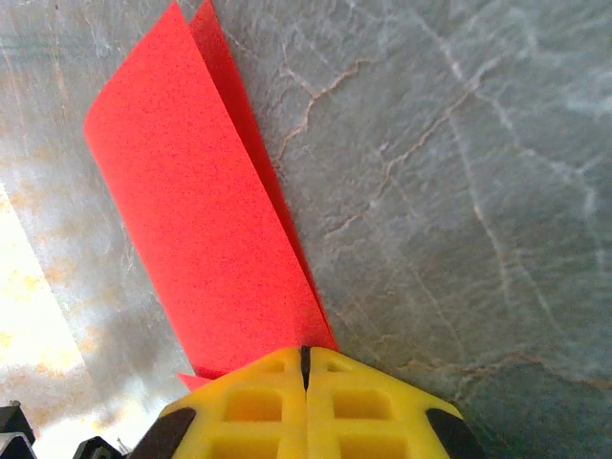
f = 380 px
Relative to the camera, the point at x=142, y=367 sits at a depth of 0.261 m.
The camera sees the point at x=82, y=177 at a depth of 0.202 m.
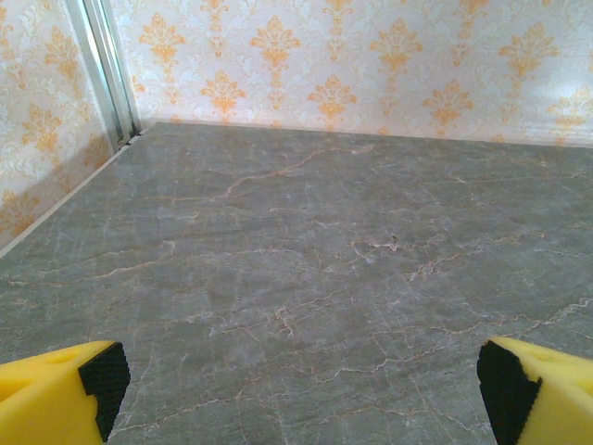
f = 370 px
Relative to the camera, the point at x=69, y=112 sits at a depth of 0.424 m.
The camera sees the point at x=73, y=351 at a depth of 0.086 m.
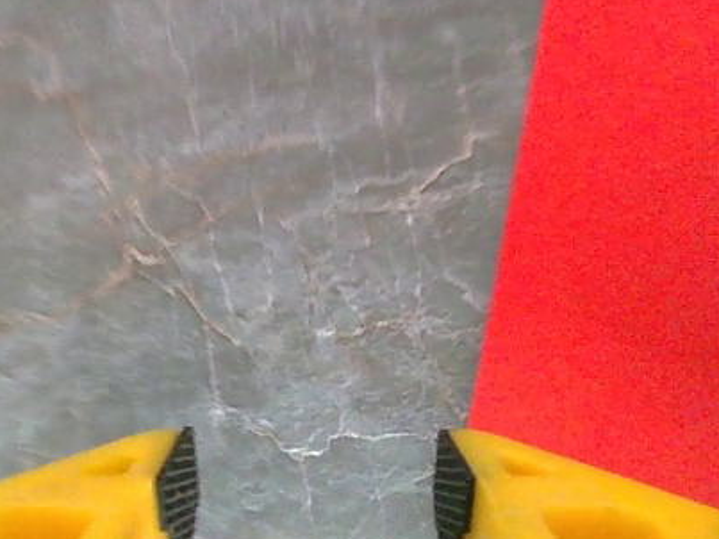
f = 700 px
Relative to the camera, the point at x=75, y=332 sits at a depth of 0.214 m.
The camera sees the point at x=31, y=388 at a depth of 0.220 m.
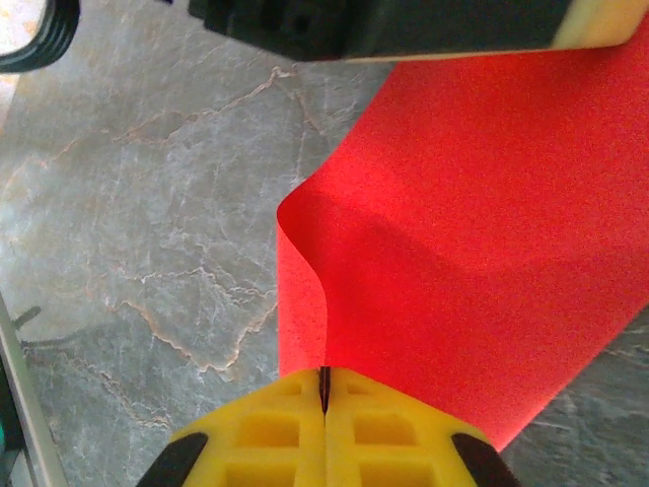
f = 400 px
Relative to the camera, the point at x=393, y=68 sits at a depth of 0.128 m.
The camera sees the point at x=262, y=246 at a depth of 0.154 m.
